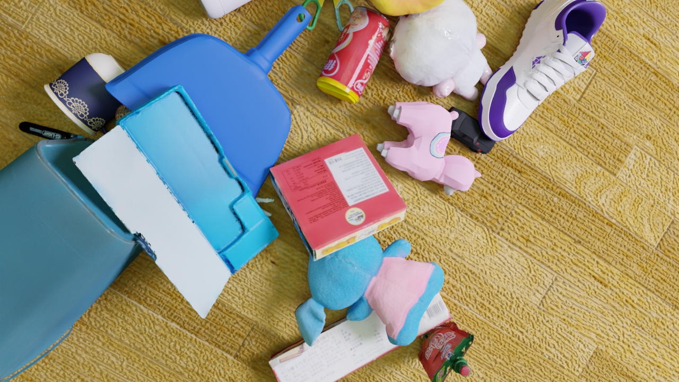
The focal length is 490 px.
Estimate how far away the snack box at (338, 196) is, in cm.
68.0
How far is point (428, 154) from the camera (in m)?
0.69
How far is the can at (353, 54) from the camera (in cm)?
70.7
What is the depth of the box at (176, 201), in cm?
60.7
